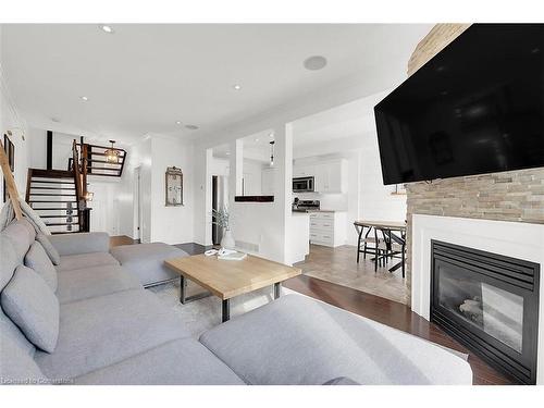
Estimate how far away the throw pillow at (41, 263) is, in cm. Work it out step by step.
Opposite edges: (25, 255), (57, 286)
Real size ≈ 30.9 cm
Size in the image = sqrt((57 - 25)^2 + (286 - 255)^2) = 45 px
Focal length ≈ 230 px
Distance = focal length * real size / size in the image = 230 * 30.9 / 45 = 157.9 cm
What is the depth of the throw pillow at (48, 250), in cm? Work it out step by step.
Opposite edges: (38, 233), (59, 263)
Real size ≈ 35.9 cm
Size in the image = sqrt((59 - 38)^2 + (263 - 233)^2) = 37 px
Distance = focal length * real size / size in the image = 230 * 35.9 / 37 = 223.2 cm
